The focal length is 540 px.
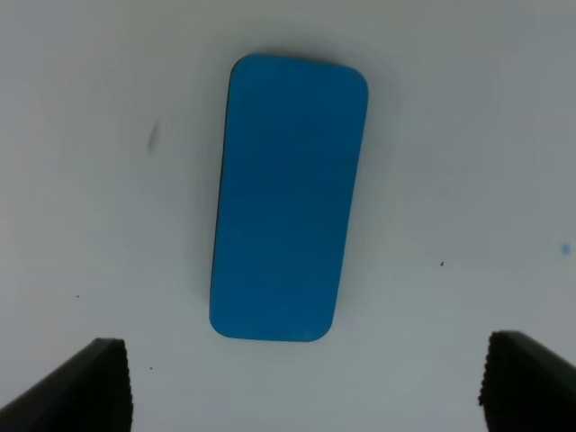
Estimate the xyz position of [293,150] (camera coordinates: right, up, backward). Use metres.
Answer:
(0.000, 0.024, -0.192)

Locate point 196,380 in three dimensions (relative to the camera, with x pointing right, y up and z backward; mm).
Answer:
(-40, -67, -228)

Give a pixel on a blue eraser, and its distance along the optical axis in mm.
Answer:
[288, 199], 196 mm

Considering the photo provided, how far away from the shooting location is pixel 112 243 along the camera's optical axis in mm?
208

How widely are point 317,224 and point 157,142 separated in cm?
6.5

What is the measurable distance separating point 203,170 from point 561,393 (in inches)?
5.70

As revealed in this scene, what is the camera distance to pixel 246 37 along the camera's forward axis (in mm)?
194

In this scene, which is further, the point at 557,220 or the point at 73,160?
the point at 557,220

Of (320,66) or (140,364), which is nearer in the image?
(320,66)

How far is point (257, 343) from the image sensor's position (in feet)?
0.744

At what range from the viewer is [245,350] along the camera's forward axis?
227 millimetres

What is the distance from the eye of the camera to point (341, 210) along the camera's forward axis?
7.95 inches

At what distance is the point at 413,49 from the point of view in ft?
0.666

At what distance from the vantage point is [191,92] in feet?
0.644

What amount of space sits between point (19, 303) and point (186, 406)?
0.078 meters

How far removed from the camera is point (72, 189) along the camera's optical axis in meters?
0.200

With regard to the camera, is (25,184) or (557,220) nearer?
(25,184)

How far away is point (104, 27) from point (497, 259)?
176 millimetres
